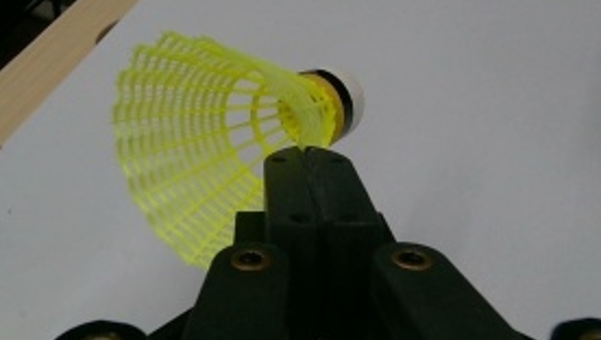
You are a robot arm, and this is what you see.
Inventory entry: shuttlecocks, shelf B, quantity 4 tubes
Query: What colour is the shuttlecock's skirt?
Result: The skirt is bright yellow.
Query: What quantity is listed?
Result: 4 tubes
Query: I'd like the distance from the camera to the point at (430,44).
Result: About 12.9 inches.
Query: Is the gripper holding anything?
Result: The jaws look closed with nothing visible between them, though a shuttlecock is right by their tips.
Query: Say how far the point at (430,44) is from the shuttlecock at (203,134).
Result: About 8.4 inches.
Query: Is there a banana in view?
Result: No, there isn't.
